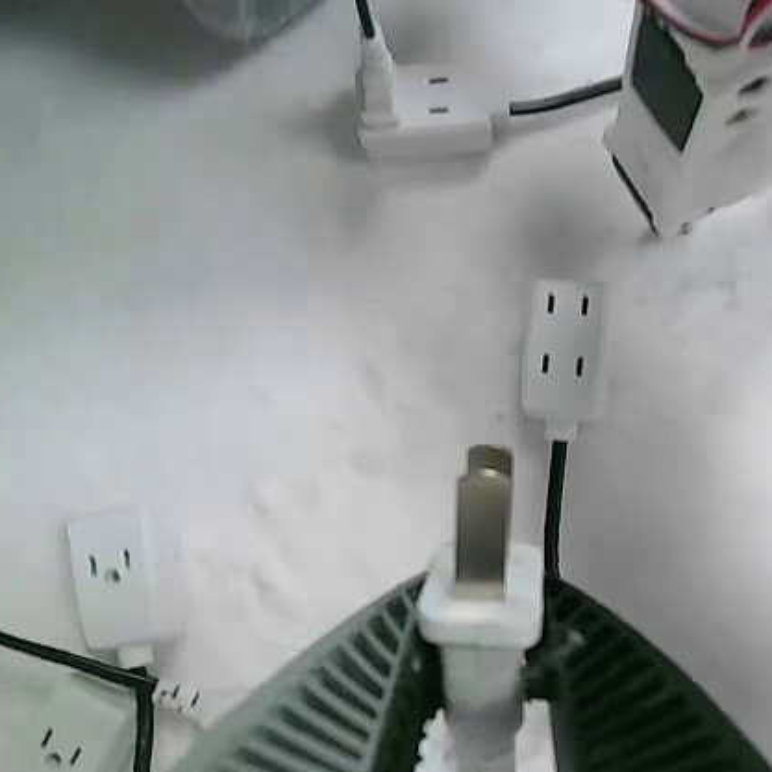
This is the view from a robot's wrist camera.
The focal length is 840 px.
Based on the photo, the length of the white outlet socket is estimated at 5.7 cm.
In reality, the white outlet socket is 2.8 cm wide.
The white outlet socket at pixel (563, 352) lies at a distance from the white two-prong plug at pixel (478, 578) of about 19.3 cm.
